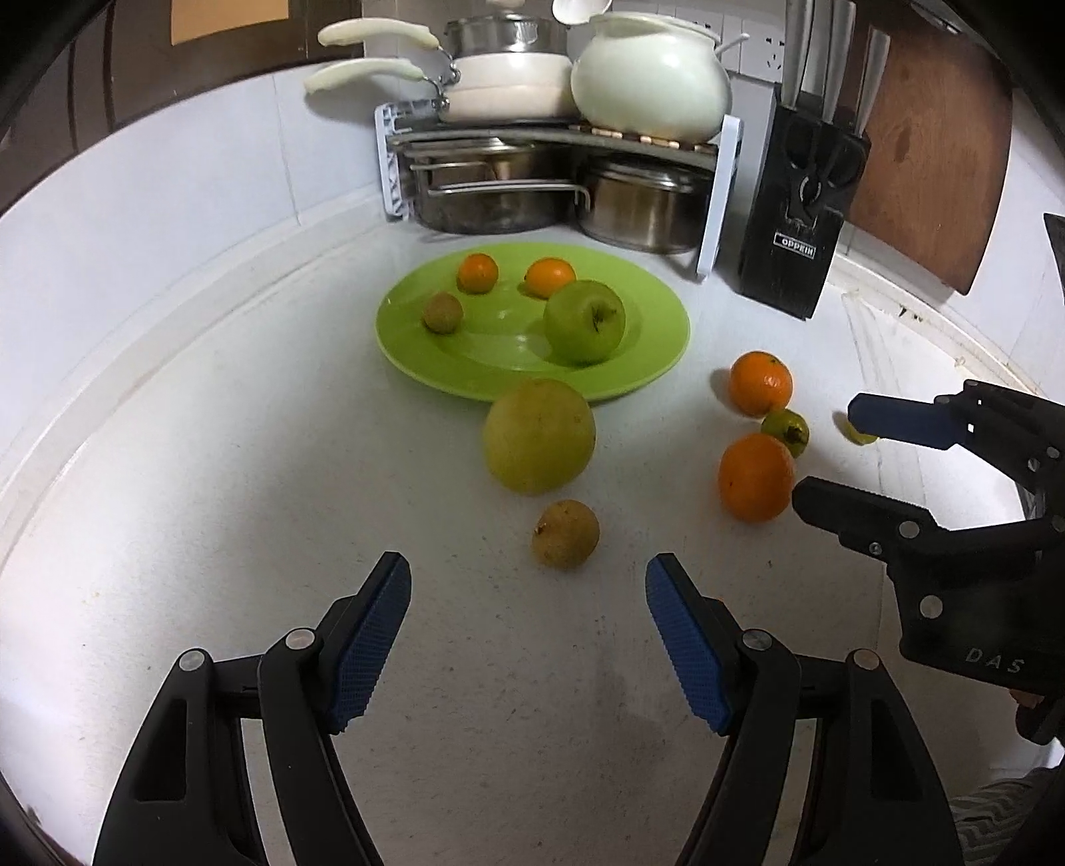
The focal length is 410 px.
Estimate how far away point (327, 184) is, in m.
0.37
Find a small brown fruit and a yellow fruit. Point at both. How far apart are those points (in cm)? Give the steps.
Small brown fruit: at (567, 530), depth ≈ 15.6 cm
Yellow fruit: at (538, 434), depth ≈ 16.5 cm
Difference across the image ≈ 3.9 cm
Depth difference = 16.5 - 15.6 = 0.9 cm
Distance = √(difference across the image² + depth difference²) = √(3.9² + 0.9²) = 4.0 cm
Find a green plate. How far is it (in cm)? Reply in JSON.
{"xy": [500, 347], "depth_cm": 26.3}
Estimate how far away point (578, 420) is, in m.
0.17
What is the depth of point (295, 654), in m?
0.07
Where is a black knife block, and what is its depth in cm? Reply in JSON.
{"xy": [815, 160], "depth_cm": 20.7}
